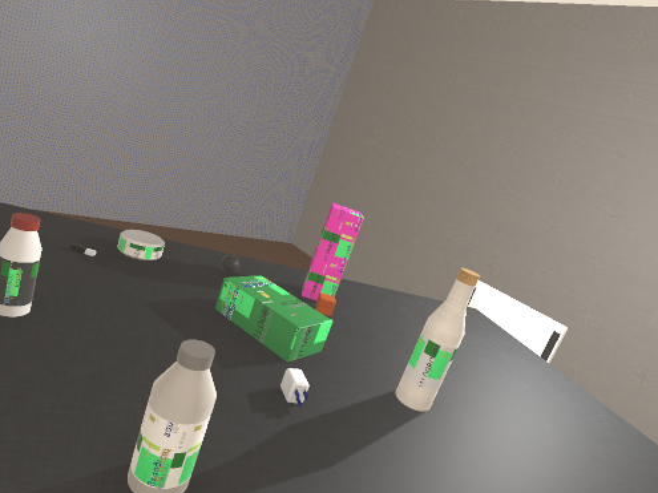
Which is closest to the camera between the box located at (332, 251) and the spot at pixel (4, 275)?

the spot at pixel (4, 275)

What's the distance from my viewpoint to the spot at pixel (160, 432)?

about 39.5 cm

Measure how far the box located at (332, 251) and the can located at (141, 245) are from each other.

about 38.7 cm

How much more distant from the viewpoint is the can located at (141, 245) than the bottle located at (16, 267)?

about 32.8 cm

